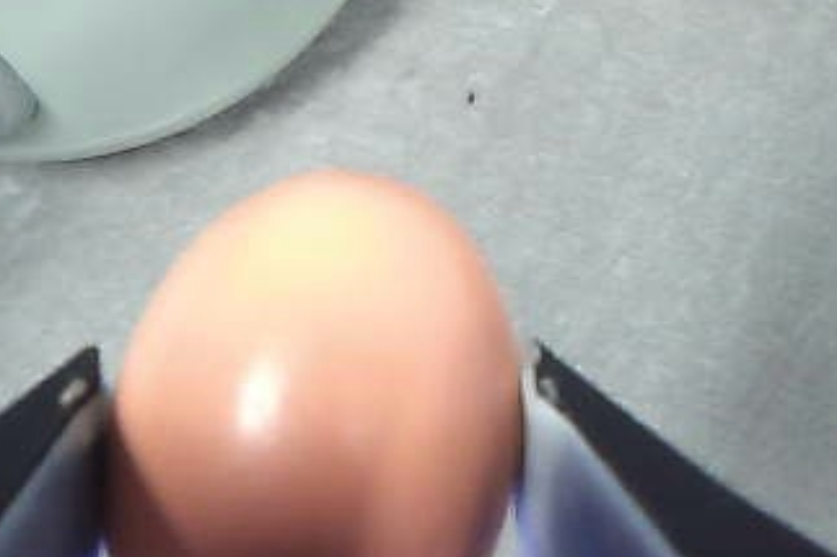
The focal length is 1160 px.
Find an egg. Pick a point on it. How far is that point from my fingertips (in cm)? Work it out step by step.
Where the fingertips would meet: at (309, 377), depth ≈ 13.4 cm
Egg: at (317, 439), depth ≈ 10.4 cm
Forward = object depth − fingertip depth = 10.4 − 13.4 = -3.0 cm
Right of the fingertips ≈ 0.1 cm
Down from the fingertips ≈ 0.0 cm
Straight-line distance = √(forward² + right² + down²) = √((-3.0)² + 0.1² + 0.0²) = 3.0 cm
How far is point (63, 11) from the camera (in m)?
0.314
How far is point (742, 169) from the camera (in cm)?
38.3
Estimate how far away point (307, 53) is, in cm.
42.3
